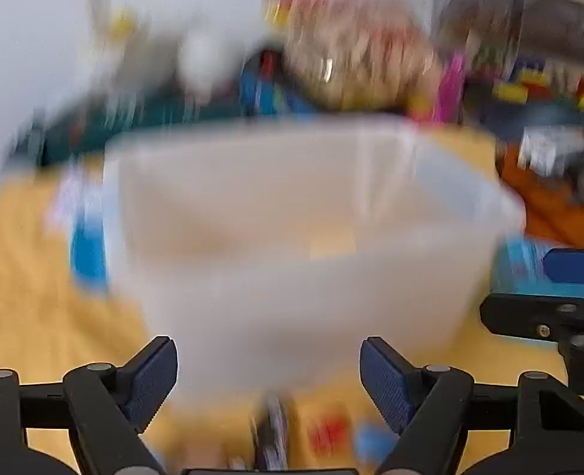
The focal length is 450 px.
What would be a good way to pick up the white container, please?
Grip it gently by its rim and keep it level so that anything inside doesn't spill.

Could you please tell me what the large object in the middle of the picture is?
It is a white, open-topped box or bin.

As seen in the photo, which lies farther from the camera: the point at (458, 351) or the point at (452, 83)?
the point at (452, 83)

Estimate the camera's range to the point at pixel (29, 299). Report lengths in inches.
13.0 inches

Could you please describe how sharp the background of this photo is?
Quite blurry, with visible ghosting.

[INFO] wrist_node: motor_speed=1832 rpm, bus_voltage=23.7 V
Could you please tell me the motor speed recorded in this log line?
The recorded motor speed is 1832 rpm.

